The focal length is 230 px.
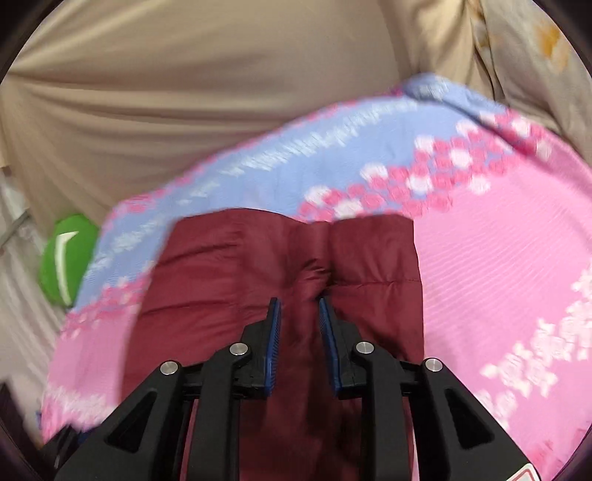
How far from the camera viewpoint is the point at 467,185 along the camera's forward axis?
21.7cm

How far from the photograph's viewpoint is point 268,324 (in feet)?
0.309

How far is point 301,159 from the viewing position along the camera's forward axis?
15.34 inches

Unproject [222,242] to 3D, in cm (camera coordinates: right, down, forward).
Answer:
(-6.1, -0.5, 18.1)

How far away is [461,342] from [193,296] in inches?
8.30

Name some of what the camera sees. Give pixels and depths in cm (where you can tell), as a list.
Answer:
- blanket (499,241)
- green cushion (66,259)
- pale patterned pillow (536,48)
- jacket (289,259): 17.2 cm

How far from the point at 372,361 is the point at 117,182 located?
2.525 ft

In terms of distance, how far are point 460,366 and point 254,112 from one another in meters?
0.561

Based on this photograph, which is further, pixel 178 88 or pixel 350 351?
pixel 178 88

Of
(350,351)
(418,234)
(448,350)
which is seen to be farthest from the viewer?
(418,234)

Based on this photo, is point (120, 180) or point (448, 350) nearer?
point (448, 350)

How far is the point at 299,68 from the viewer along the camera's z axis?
1.241 ft

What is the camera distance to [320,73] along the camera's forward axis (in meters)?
0.391

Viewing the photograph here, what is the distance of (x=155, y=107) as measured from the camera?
384 millimetres

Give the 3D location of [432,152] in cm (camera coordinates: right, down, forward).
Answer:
(19.7, -13.8, 26.8)

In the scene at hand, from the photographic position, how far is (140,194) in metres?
0.582

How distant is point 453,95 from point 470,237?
0.965ft

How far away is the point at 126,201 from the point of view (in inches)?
23.10
